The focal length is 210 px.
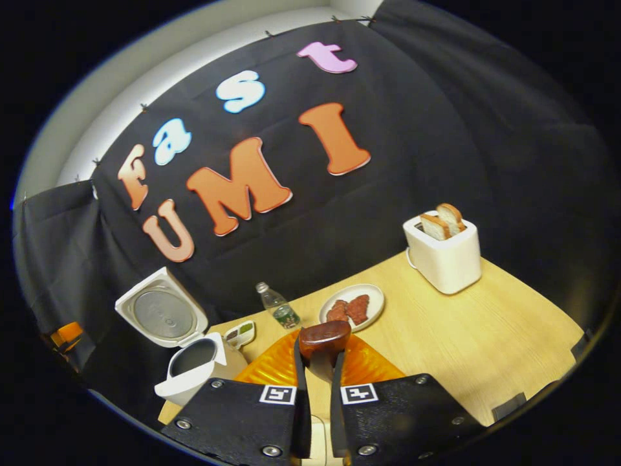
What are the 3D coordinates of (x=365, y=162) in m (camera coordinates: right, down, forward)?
(0.193, -0.284, 0.676)

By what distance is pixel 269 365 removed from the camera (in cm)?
8.7

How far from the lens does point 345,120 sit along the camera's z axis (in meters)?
0.630

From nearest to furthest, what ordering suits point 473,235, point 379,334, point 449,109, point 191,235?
point 473,235 → point 379,334 → point 449,109 → point 191,235

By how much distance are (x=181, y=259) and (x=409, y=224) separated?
962 mm

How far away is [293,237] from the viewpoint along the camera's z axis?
2.556ft

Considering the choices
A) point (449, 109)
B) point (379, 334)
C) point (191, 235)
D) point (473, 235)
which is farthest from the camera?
point (191, 235)

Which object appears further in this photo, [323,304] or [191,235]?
[191,235]

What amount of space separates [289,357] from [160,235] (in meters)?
1.015

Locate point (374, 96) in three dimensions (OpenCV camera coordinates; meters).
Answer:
(0.228, -0.572, 0.584)

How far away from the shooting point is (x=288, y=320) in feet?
1.711

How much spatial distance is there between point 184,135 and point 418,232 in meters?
0.943

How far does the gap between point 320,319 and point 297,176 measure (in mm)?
536

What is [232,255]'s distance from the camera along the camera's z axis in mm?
815

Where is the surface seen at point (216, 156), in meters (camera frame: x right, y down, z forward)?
(-0.362, -0.334, 0.691)

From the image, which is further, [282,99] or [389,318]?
[282,99]

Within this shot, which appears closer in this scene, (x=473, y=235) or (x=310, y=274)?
(x=473, y=235)

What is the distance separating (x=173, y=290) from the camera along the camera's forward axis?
44.0 centimetres

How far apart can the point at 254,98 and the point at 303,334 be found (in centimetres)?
85.0

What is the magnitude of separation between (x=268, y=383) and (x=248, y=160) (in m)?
0.755

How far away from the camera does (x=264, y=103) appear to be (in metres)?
0.622

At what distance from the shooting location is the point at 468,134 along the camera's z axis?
0.558 meters

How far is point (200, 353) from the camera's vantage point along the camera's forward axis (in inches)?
18.10
